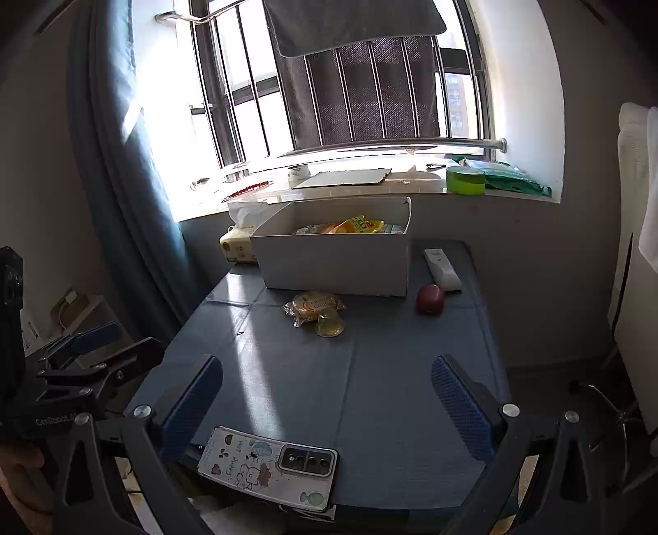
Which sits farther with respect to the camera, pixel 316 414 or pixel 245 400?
pixel 245 400

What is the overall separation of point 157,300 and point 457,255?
942 millimetres

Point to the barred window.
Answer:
(350, 82)

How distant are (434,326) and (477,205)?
1.151ft

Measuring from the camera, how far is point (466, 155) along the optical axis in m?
0.873

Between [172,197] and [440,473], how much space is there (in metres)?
0.952

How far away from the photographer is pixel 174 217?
69.9 centimetres

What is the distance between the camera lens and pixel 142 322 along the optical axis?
0.870 metres

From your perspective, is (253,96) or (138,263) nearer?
(138,263)

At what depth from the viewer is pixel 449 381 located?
3.56 inches

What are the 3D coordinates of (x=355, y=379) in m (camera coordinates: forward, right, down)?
(0.317, 0.040, 0.125)

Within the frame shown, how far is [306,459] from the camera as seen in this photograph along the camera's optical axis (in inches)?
8.83

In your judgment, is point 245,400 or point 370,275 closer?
point 245,400

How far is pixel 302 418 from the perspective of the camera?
28.0 centimetres

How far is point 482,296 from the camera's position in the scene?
0.396 m

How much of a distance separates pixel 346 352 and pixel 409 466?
0.610 feet

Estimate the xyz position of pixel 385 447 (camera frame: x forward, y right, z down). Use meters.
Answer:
(0.232, 0.067, 0.179)

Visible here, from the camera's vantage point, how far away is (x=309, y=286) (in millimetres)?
480
